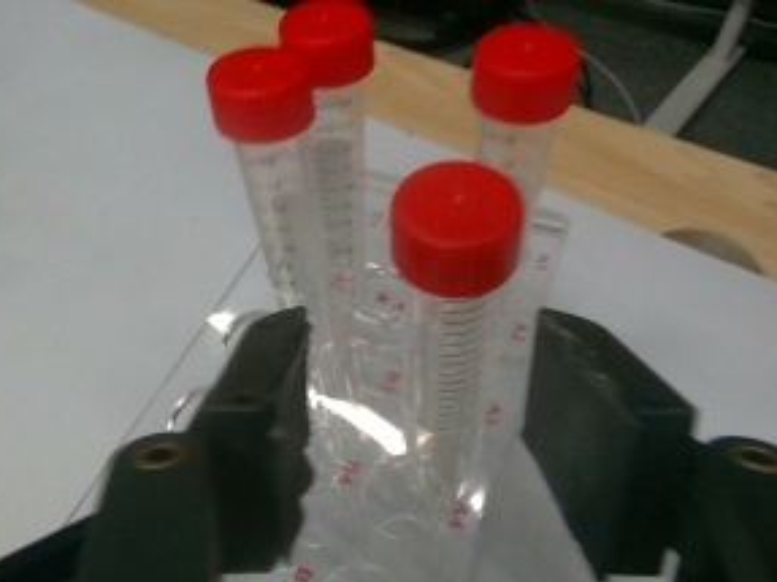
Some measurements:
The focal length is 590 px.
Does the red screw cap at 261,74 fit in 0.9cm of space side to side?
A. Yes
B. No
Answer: B
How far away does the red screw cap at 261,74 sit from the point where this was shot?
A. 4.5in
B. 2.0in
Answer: A
